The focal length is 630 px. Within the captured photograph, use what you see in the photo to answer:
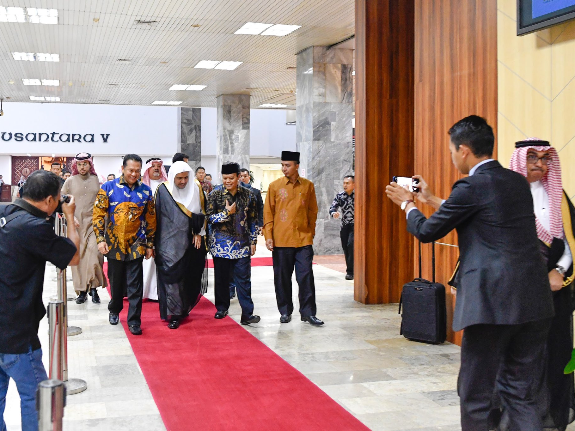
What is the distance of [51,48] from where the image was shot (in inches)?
475

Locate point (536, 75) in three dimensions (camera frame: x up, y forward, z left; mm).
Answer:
(960, 4294, -1716)

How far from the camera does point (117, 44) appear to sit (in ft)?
38.5

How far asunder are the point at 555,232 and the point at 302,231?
3.16 meters

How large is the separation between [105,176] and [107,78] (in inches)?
650

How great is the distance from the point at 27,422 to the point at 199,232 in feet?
11.2

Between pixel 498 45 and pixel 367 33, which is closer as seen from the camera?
pixel 498 45

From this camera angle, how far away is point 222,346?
5.31 meters

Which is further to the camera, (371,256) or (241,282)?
(371,256)

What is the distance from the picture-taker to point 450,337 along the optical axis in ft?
18.2

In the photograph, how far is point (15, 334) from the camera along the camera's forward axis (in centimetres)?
269

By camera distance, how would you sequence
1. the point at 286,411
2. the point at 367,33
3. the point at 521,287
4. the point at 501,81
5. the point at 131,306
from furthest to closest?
the point at 367,33, the point at 131,306, the point at 501,81, the point at 286,411, the point at 521,287

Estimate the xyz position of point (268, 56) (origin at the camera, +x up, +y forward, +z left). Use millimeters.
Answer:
(3303, 13015, 385)

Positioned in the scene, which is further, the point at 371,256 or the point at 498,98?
the point at 371,256

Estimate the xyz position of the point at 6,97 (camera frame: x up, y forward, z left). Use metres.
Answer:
(3.59, 19.28, 8.56)

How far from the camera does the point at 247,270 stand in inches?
241

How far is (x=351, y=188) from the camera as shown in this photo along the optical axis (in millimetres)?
9159

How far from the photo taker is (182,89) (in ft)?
57.5

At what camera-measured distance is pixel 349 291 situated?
822cm

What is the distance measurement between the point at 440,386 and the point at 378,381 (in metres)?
0.42

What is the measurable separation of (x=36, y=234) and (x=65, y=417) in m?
1.44

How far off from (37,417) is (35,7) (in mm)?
8208

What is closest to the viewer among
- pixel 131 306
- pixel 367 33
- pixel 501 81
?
pixel 501 81
